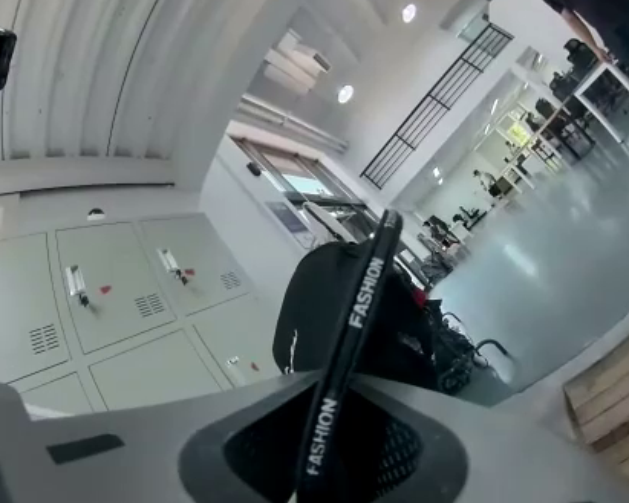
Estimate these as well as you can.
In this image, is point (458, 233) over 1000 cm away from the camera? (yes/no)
no

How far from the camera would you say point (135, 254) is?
65 cm or so.

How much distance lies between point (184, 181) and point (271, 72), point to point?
It's about 389 cm.

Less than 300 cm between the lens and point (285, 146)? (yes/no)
no

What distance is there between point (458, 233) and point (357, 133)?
Estimated: 418 cm.

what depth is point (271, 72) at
Its depth is about 407 cm.

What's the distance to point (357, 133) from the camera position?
Maybe 649 cm.

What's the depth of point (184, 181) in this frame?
That's 170 cm.

